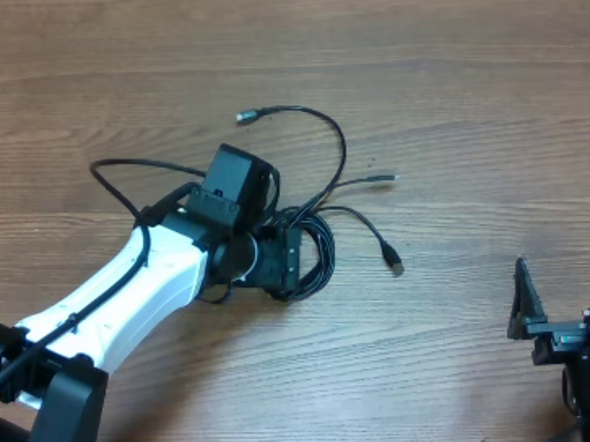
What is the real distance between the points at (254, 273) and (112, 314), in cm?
30.0
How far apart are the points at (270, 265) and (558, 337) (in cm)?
29.5
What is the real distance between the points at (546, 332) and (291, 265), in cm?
27.0
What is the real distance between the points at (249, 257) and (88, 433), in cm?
32.9
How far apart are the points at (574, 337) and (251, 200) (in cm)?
32.6
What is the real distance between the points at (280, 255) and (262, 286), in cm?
3.8
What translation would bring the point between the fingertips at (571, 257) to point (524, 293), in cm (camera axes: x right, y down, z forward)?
-5.8, 3.3, -3.3
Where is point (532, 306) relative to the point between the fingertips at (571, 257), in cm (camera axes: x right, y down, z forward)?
-5.4, 4.4, -4.4
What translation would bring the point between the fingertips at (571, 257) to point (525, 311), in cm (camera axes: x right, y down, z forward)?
-6.1, 4.9, -4.8
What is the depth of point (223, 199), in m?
0.687
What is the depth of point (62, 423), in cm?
43.4
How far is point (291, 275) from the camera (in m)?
0.805
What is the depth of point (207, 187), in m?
0.690
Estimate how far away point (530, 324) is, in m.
0.692
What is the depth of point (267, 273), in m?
0.792
